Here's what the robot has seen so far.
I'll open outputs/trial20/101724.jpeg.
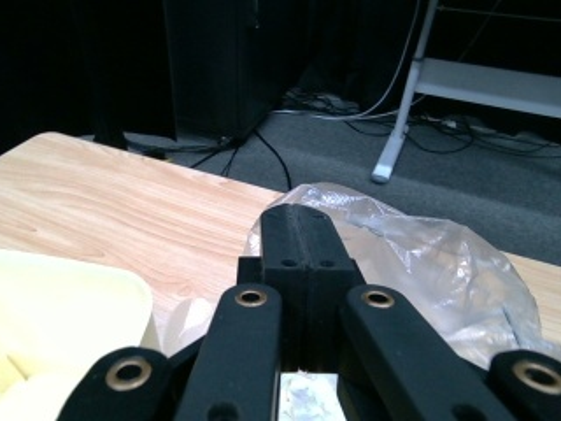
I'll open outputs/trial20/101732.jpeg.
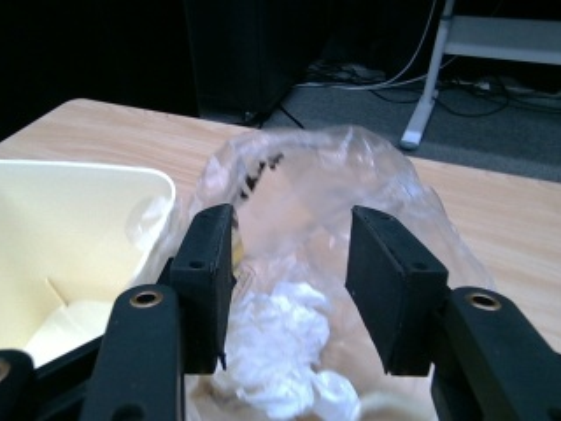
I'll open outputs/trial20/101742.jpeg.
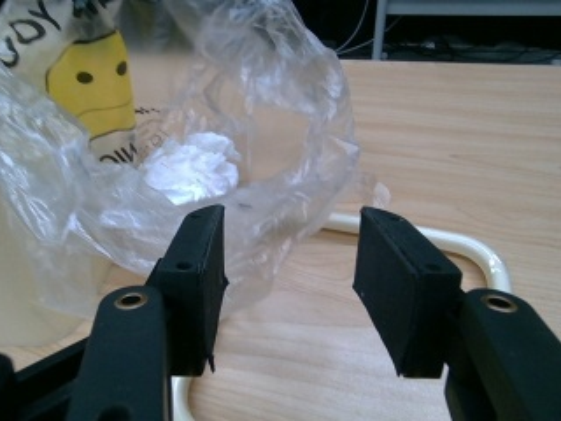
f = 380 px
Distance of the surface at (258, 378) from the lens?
~0.2 m
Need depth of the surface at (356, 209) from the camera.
~0.3 m
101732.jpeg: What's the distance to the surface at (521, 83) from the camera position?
~1.9 m
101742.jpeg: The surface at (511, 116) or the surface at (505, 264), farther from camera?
The surface at (511, 116)
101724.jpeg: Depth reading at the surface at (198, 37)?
~1.4 m
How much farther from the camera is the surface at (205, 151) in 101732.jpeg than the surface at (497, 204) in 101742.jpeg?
0.2 m
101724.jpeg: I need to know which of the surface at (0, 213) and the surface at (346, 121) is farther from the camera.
The surface at (346, 121)
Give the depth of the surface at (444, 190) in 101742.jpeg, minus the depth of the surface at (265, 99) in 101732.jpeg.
-1.3 m
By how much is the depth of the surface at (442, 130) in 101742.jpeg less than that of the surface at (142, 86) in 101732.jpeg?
1.2 m
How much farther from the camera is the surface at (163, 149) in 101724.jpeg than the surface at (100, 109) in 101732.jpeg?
1.0 m
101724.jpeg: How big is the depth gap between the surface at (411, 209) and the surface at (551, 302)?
~1.1 m
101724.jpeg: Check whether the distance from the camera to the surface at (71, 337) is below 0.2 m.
No
